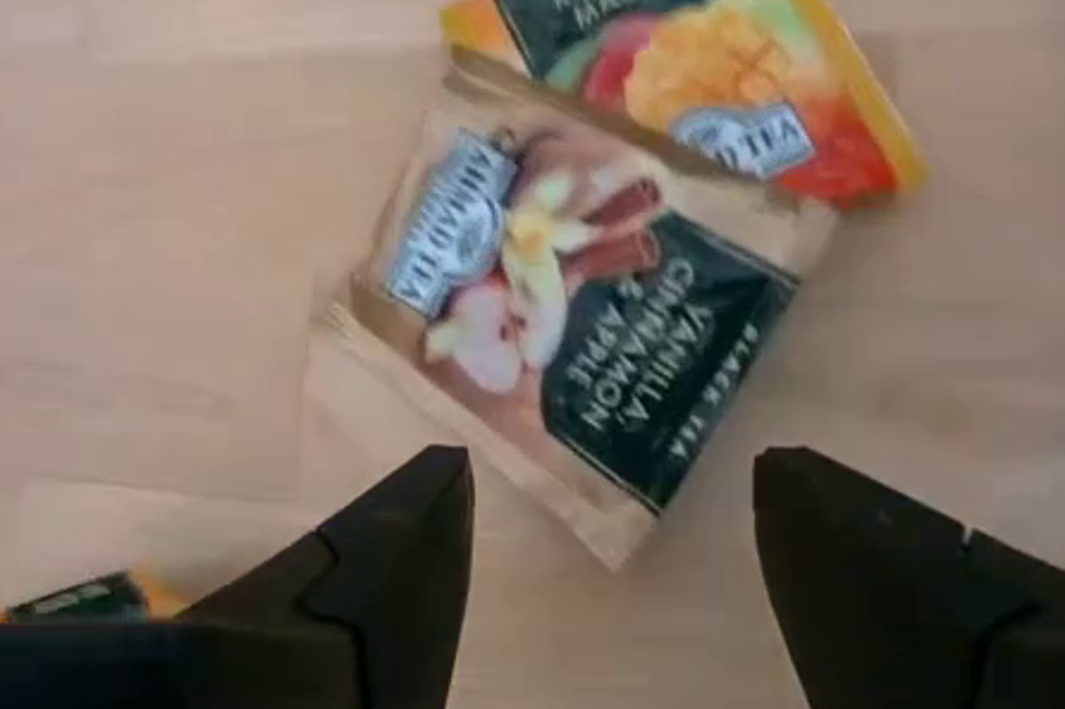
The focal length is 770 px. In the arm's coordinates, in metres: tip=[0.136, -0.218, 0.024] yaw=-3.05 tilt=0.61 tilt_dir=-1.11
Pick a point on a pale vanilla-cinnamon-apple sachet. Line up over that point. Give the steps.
Pale vanilla-cinnamon-apple sachet: pixel (571, 340)
Spot straight below the gripper: (623, 466)
Offset right in the image: about -0.008 m
Offset up in the image: about 0.021 m
Image right, in the arm's axes = (cos(yaw), sin(yaw)) = (cos(-3.05), sin(-3.05)) = (-0.996, -0.091)
Image up, in the arm's axes = (-sin(yaw), cos(yaw)) = (0.091, -0.996)
Move = offset right * image right + offset up * image up = -0.008 * (-0.996, -0.091) + 0.021 * (0.091, -0.996) = (0.010, -0.020) m
Target = tip + move = (0.136, -0.218) + (0.010, -0.020) = (0.146, -0.238) m
Length of the move = sqrt(0.010^2 + (-0.020)^2) = 0.022 m
Lined up already (within 0.02 m)? 0.022 >= 0.02, so no
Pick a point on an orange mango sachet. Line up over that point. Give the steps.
Orange mango sachet: pixel (691, 41)
Spot straight below the gripper: (623, 466)
Offset right in the image: about 0.013 m
Offset up in the image: about 0.073 m
Image right, in the arm's axes = (cos(yaw), sin(yaw)) = (cos(-3.05), sin(-3.05)) = (-0.996, -0.091)
Image up, in the arm's axes = (-sin(yaw), cos(yaw)) = (0.091, -0.996)
Move = offset right * image right + offset up * image up = 0.013 * (-0.996, -0.091) + 0.073 * (0.091, -0.996) = (-0.006, -0.074) m
Target = tip + move = (0.136, -0.218) + (-0.006, -0.074) = (0.130, -0.292) m
Length of the move = sqrt((-0.006)^2 + (-0.074)^2) = 0.074 m
Lined up already (within 0.02 m)? 0.074 >= 0.02, so no
